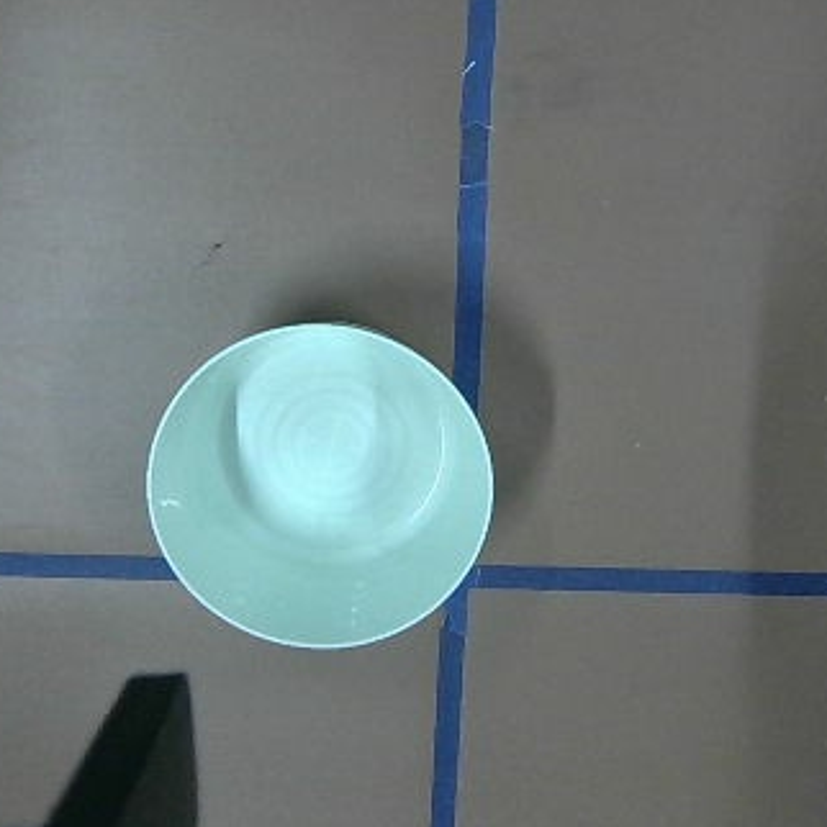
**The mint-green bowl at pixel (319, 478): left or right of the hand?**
Left

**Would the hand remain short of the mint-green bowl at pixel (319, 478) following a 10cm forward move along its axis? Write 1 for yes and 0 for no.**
1

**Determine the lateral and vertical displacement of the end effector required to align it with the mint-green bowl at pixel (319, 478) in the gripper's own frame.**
6.6cm to the left; 5.1cm down

